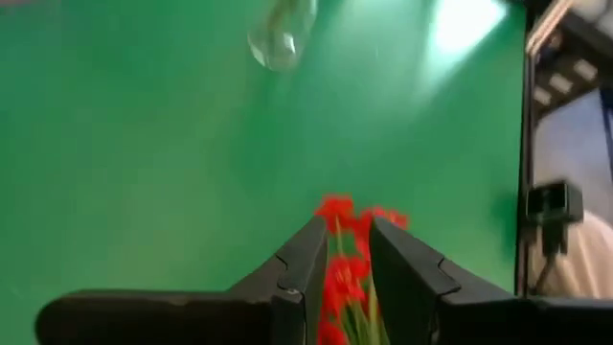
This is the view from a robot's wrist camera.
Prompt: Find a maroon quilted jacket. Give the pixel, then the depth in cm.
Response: no maroon quilted jacket in this image

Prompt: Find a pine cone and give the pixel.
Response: pine cone not found

